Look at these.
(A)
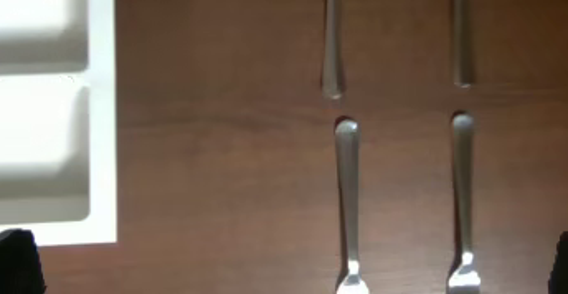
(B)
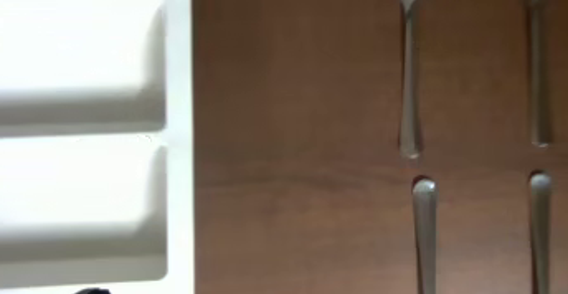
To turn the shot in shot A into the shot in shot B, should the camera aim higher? Yes.
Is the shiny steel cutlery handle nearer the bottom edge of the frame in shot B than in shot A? Yes.
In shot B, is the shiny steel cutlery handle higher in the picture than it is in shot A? No.
